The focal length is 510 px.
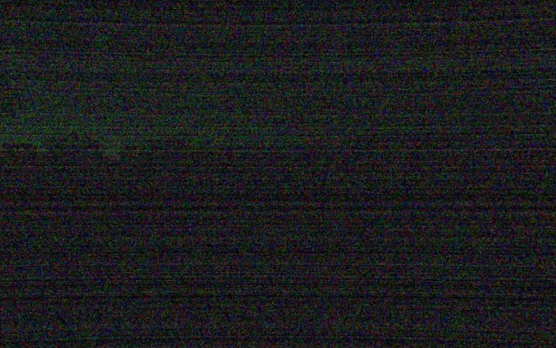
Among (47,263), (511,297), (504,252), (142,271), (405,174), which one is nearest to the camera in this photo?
(511,297)

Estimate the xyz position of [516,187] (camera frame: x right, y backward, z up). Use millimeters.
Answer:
(22566, -49972, -1224)

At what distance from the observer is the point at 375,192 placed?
60.5m

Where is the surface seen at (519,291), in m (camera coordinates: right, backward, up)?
(4.07, -8.82, -1.93)

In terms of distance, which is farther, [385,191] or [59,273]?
[385,191]

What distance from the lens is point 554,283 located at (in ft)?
32.5

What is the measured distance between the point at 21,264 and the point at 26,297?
4125 millimetres

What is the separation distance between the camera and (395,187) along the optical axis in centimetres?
5740

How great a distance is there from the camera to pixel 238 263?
42.3 feet

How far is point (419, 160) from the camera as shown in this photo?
65.6m

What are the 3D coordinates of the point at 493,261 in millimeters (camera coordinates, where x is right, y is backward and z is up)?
(5302, -12876, -2085)

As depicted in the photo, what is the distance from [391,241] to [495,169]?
4203 centimetres

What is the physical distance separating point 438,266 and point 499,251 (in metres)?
3.39

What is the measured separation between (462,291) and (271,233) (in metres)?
13.8

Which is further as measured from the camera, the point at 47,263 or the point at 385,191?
the point at 385,191

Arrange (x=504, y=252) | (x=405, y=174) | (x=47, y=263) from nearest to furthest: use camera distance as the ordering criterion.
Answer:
(x=47, y=263) < (x=504, y=252) < (x=405, y=174)

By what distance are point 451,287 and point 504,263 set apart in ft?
13.6

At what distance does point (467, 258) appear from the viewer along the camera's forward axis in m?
12.9

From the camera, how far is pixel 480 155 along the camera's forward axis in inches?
2585

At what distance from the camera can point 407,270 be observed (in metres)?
11.5

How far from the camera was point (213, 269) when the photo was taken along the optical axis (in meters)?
11.7

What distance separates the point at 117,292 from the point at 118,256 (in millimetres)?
7035

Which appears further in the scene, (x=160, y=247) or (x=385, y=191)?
(x=385, y=191)
